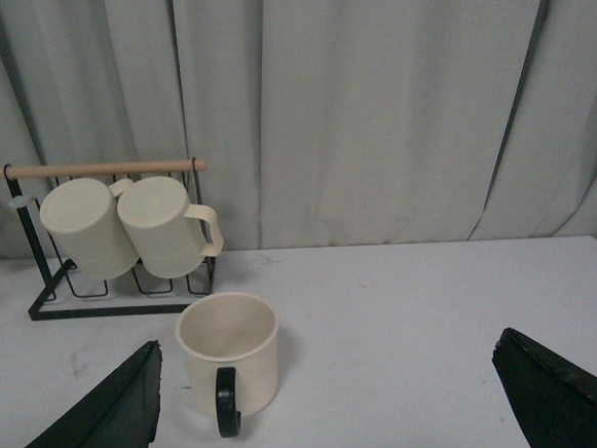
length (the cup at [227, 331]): 11.9 cm
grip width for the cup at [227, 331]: 8.4 cm
